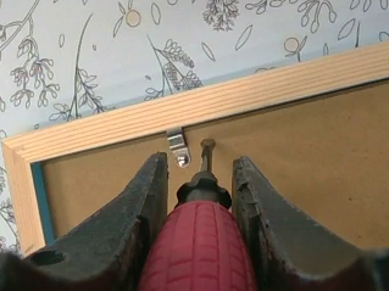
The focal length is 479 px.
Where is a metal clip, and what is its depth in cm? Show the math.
Position in the image: (177, 141)
Endpoints: (172, 129), (185, 166)
Apparent size = sqrt((185 - 172)**2 + (166 - 129)**2) = 39 px
Physical size ~ 1.8 cm
Distance = focal length * physical size / apparent size = 479 * 1.8 / 39 = 22.1 cm
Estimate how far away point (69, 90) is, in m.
0.251
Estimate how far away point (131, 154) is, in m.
0.231
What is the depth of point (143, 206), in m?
0.102
